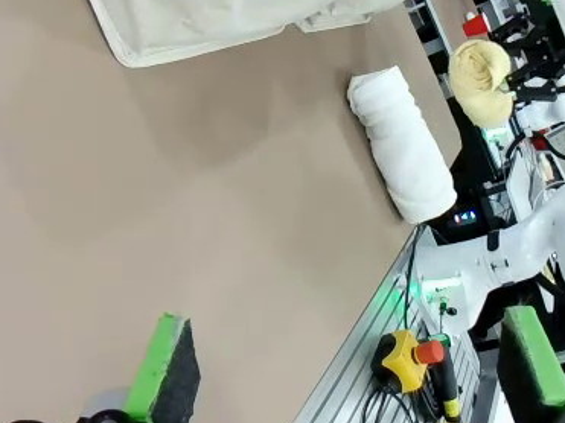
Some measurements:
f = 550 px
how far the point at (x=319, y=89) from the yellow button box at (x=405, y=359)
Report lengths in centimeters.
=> approx 44.8 centimeters
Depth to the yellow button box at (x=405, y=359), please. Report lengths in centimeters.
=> Looks like 83.5 centimeters.
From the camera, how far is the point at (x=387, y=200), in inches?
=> Somewhere near 28.8 inches.
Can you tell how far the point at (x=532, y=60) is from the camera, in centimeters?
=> Its depth is about 67.5 centimeters.
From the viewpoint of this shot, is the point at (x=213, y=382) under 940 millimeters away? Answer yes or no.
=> yes
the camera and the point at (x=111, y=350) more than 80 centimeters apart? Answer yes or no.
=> no
